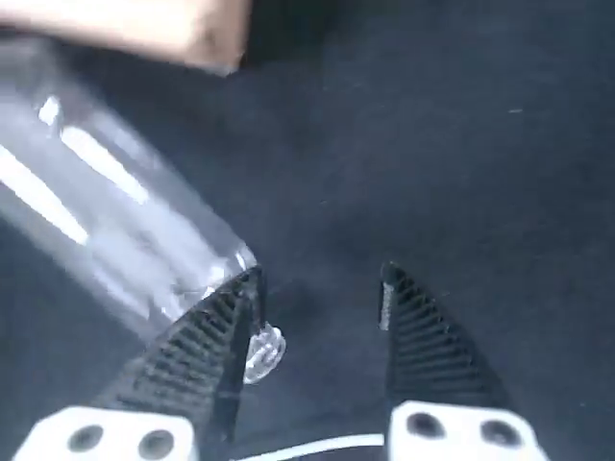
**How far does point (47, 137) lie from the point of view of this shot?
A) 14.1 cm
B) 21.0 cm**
A) 14.1 cm

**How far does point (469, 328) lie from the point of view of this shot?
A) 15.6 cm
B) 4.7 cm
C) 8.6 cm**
A) 15.6 cm

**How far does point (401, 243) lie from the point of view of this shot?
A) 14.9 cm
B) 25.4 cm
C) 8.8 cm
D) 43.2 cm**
A) 14.9 cm

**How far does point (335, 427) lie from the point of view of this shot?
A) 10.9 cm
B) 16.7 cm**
B) 16.7 cm

